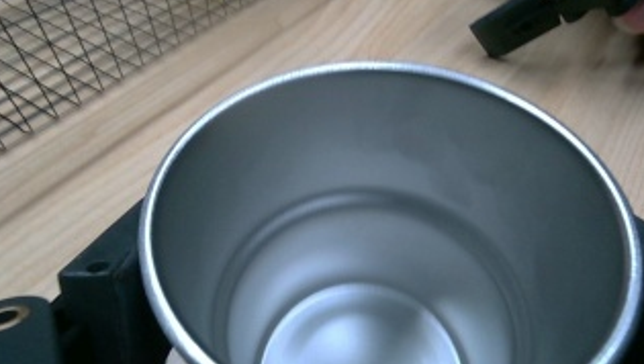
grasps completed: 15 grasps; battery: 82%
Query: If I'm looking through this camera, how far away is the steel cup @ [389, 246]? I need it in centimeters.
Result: Around 11.2 cm.
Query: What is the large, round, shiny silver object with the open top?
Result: It is a metal cup.
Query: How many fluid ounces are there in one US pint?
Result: There are 16 US fluid ounces in one US pint.
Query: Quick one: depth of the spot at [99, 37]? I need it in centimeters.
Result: Close to 26.9 cm.
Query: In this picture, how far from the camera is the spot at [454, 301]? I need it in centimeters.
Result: That's 10.7 cm.
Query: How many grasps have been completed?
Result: 15 grasps
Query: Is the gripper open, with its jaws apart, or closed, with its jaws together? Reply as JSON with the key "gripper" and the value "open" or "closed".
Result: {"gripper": "open"}
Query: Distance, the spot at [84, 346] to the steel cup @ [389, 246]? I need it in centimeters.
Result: It comes to 7.1 cm.
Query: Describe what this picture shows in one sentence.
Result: An empty metal cup is seen from above between black gripper parts, over a wood-grain surface with black wire mesh in the upper left.
